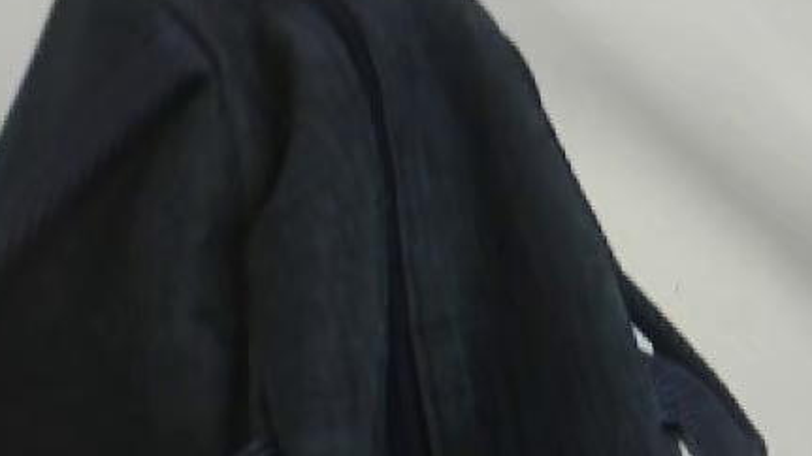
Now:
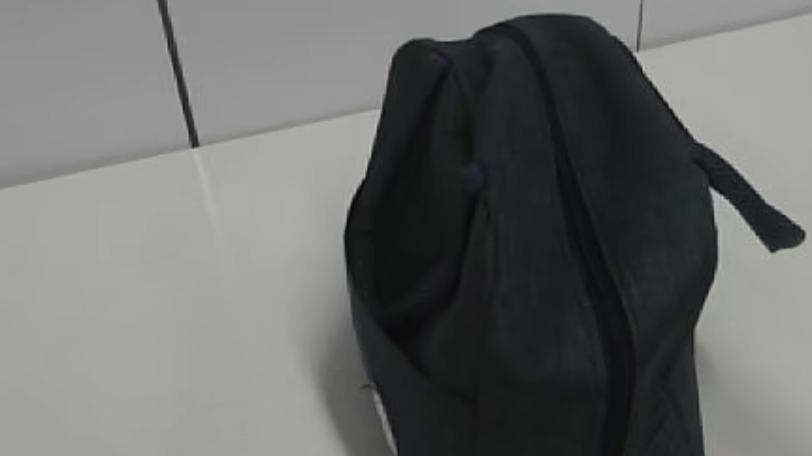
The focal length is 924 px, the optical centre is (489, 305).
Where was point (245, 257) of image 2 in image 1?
out of view
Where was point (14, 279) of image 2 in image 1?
out of view
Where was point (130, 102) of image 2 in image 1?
out of view
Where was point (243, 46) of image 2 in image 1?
out of view
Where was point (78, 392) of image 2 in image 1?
out of view
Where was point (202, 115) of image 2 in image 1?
out of view
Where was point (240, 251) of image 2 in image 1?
out of view
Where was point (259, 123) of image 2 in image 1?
out of view
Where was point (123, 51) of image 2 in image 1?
out of view
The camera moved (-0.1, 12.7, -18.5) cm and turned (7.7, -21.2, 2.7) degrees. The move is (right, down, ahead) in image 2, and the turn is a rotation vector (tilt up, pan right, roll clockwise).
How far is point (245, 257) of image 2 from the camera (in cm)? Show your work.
Same point in image 1: out of view, so can't triangulate
Estimated depth ≈ 53.2 cm
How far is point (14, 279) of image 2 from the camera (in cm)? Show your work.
Same point in image 1: out of view, so can't triangulate
Estimated depth ≈ 53.1 cm
